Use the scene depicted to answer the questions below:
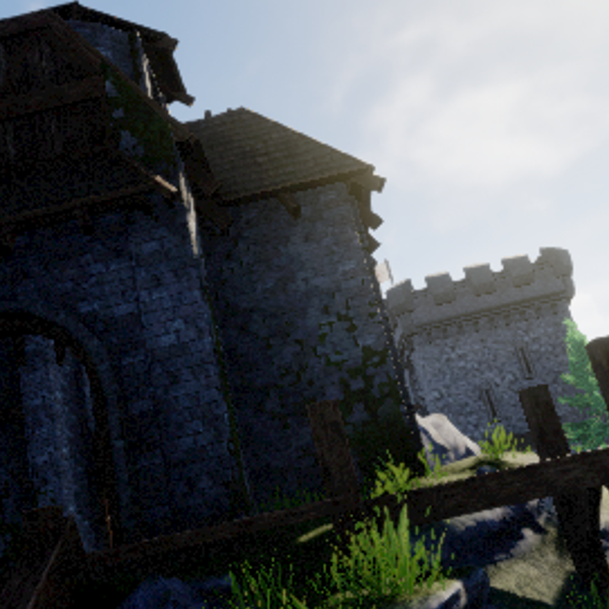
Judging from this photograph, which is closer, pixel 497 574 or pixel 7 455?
pixel 497 574

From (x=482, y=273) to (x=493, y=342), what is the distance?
444cm

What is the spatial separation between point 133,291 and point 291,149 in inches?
219

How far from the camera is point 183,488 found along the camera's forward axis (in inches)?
385

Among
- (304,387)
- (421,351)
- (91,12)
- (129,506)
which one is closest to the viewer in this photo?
(129,506)

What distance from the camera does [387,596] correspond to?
5767 mm

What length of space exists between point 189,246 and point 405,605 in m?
6.60

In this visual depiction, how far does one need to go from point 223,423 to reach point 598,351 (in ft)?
16.3

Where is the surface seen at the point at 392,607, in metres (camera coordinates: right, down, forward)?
(0.64, 2.25, 5.48)

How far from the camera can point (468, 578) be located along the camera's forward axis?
6433mm

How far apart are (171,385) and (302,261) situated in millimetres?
4535

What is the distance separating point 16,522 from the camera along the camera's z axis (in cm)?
1806

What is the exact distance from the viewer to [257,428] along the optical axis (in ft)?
42.6

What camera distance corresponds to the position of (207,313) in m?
10.5

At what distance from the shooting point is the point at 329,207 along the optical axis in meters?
14.1

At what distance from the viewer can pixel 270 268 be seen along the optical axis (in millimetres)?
13819

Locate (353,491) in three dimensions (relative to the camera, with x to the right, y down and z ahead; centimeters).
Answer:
(46, 181, 714)

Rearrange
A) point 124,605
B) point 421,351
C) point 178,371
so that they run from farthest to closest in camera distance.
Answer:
point 421,351, point 178,371, point 124,605

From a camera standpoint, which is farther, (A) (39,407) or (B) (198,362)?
(A) (39,407)

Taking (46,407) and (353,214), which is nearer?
(353,214)

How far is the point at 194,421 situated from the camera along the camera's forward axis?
10.0 meters

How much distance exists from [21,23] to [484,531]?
1098 cm

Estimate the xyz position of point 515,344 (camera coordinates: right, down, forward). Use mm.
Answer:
(13053, 2456, 45836)
